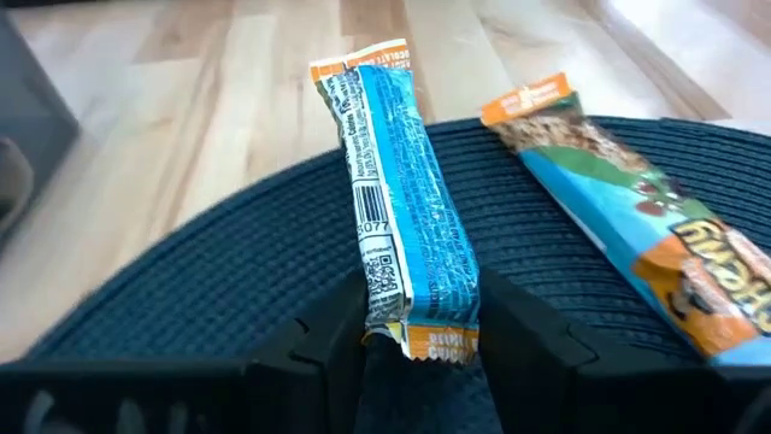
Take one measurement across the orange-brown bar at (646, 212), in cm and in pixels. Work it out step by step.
Physical size ~ 3.1 cm
Opposite edges: (607, 257), (673, 183)
Size in the image = sqrt((673 - 607)**2 + (257 - 183)**2) = 99 px
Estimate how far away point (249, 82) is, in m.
0.218
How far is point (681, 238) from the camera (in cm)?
10.8
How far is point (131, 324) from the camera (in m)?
0.125
